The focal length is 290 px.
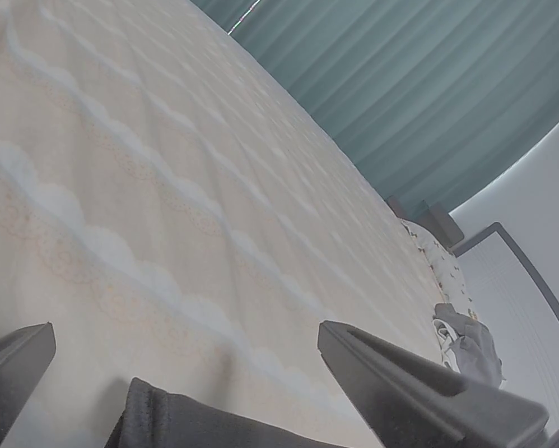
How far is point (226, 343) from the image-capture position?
144mm

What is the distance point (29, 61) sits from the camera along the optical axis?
0.379ft

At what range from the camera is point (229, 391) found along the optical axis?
0.428ft

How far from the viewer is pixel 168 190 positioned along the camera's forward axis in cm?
16.7

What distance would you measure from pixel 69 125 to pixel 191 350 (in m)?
0.133

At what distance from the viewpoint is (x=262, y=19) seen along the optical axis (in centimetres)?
118.9

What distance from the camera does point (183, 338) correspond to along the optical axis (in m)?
0.124

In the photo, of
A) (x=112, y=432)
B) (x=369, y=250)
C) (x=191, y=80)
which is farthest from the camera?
(x=369, y=250)

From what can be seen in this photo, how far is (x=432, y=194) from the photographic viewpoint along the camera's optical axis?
1819 mm

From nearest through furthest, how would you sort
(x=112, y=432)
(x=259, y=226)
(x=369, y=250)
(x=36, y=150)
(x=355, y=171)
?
(x=112, y=432) → (x=36, y=150) → (x=259, y=226) → (x=369, y=250) → (x=355, y=171)

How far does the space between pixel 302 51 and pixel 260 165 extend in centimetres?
123.4

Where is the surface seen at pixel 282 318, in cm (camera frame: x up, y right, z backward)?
(-6.4, 0.4, -20.0)

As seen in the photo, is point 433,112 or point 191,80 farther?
point 433,112

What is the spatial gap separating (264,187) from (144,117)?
0.472 ft

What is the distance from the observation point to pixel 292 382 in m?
0.173

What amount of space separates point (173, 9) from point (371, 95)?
3.793 feet

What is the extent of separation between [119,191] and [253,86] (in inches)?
20.79

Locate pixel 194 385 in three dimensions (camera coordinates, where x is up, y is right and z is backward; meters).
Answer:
(-0.071, -0.033, -0.116)

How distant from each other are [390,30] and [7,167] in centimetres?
162.1

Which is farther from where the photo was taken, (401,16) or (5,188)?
(401,16)

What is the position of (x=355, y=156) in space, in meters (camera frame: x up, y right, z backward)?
(0.361, 0.431, -1.622)

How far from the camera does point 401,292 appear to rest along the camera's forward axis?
1.936ft
